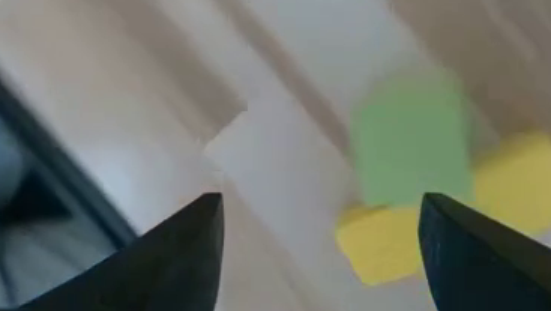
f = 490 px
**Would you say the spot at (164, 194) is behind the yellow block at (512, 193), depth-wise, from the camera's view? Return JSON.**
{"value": true}

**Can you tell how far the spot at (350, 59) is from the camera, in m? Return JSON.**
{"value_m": 0.156}

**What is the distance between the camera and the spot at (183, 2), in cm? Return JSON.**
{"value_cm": 16.9}

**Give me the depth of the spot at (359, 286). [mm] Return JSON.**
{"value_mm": 185}

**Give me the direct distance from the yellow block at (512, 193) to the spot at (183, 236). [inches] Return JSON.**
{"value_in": 4.0}

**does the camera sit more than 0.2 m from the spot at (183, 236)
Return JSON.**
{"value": false}

